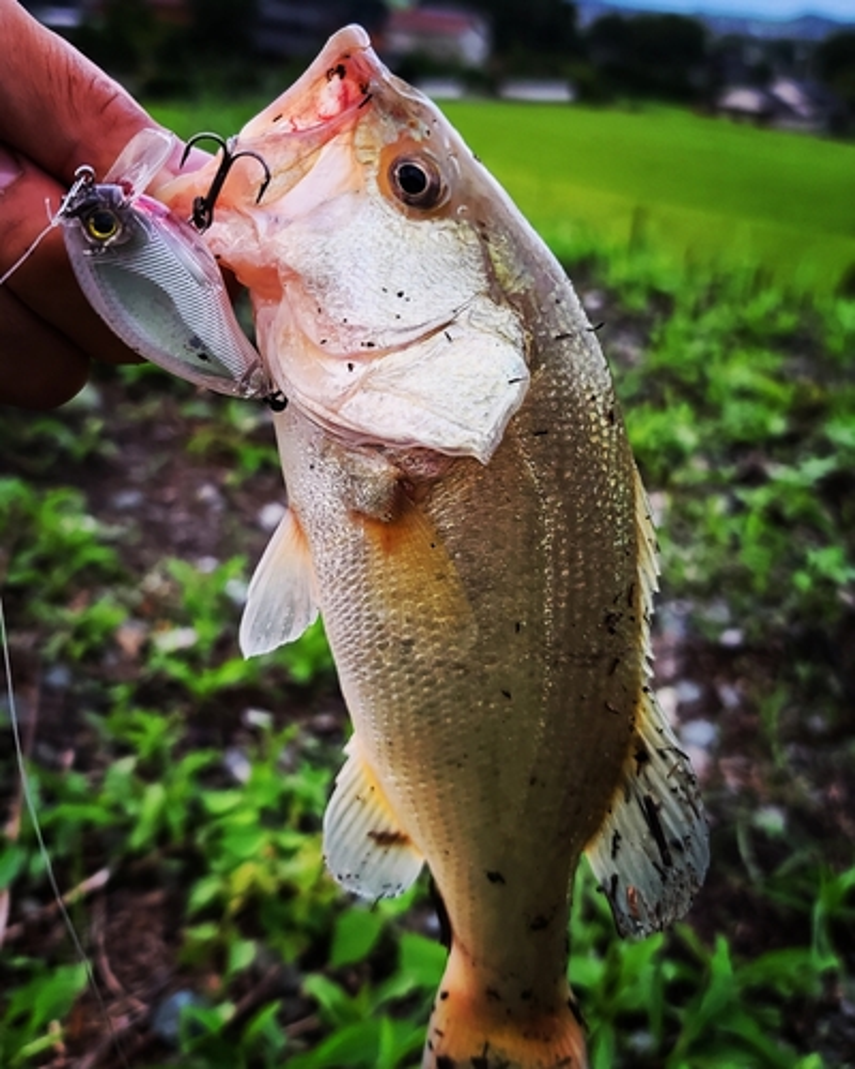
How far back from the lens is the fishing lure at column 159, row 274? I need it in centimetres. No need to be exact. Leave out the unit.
27
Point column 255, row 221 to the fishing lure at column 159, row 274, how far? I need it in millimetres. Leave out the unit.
24
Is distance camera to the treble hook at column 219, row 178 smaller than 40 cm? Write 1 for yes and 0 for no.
1
